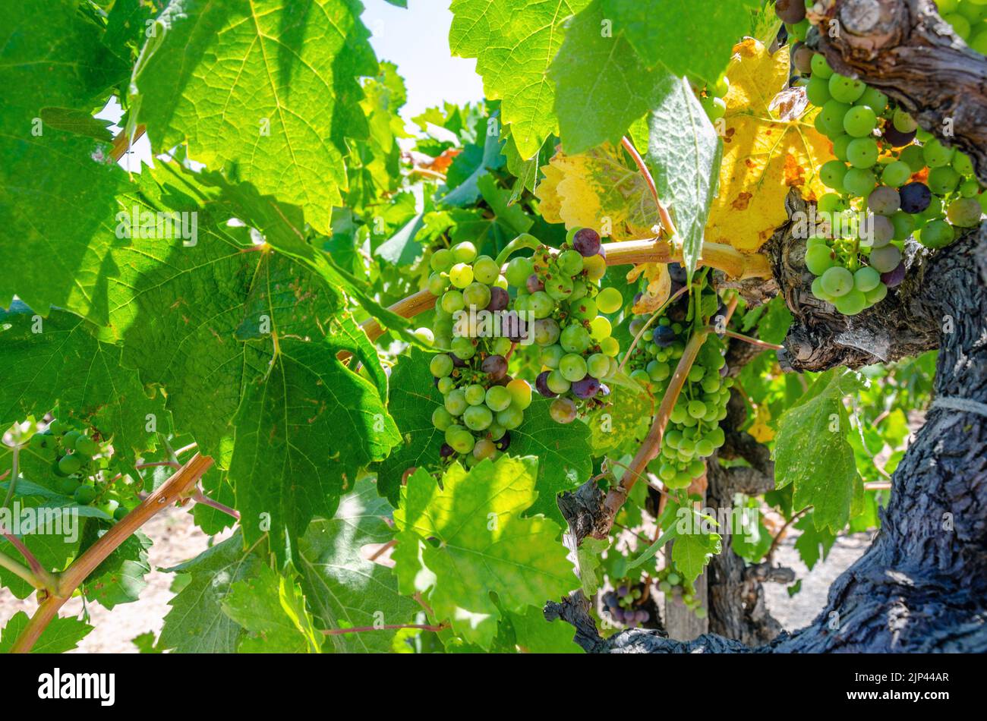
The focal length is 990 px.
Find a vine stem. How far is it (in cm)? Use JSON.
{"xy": [618, 256], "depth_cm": 56.6}
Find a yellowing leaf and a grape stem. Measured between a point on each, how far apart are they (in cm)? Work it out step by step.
Yellowing leaf: pixel (761, 151), depth ~ 61.0 cm
Grape stem: pixel (109, 547), depth ~ 58.2 cm
Difference in the image plane ~ 45.7 cm
Depth difference = 61.0 - 58.2 = 2.8 cm
Total distance = sqrt(difference in the image plane**2 + depth difference**2) = sqrt(45.7**2 + 2.8**2) = 45.8 cm
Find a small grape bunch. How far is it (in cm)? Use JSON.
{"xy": [473, 357], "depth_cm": 56.5}
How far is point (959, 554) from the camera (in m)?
0.456
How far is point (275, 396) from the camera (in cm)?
53.2
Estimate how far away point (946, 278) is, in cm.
51.1
